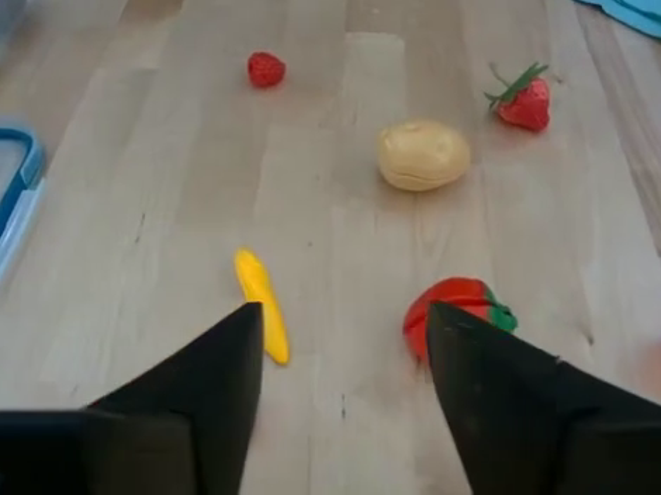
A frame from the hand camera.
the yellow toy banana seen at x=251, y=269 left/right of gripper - left
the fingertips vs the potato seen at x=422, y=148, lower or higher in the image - lower
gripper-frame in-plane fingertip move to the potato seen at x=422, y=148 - right 6 cm, up 2 cm
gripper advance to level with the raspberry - 24 cm
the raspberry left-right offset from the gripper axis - left 3 cm
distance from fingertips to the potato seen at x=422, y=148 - 17 cm
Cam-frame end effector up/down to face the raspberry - up
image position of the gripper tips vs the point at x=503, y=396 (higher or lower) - higher
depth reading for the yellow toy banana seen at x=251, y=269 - 24 cm
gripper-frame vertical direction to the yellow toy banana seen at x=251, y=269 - down
